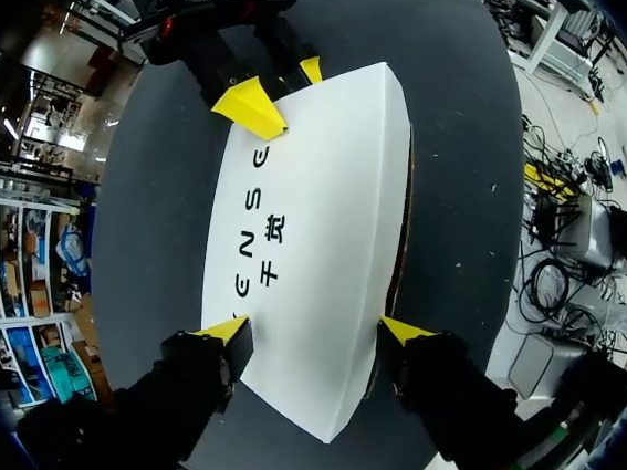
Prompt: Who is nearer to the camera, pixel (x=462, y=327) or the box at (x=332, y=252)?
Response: box at (x=332, y=252)

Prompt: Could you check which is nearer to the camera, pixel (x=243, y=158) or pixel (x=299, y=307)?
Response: pixel (x=299, y=307)

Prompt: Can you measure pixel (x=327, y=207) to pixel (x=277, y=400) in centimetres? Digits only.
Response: 10.9

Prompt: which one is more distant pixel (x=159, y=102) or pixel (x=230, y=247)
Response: pixel (x=159, y=102)

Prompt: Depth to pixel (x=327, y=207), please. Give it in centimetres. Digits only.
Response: 10.6

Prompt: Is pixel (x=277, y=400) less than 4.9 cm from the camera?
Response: no

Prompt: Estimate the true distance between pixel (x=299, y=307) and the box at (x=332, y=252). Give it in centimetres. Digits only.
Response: 2.9

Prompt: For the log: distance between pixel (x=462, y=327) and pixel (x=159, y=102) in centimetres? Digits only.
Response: 49.4

